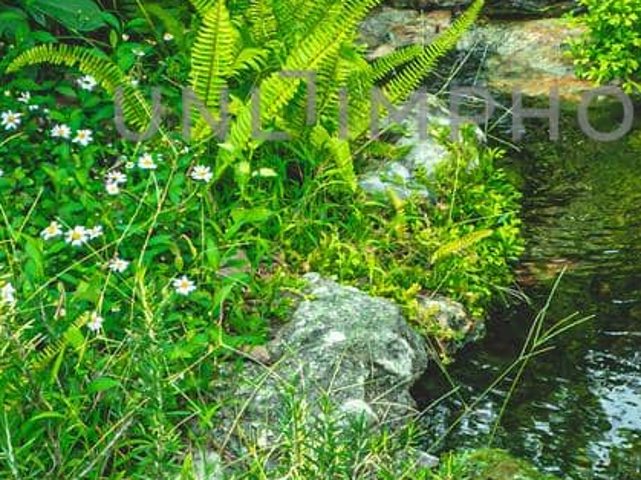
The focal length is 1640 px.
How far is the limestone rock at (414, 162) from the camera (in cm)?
505.5
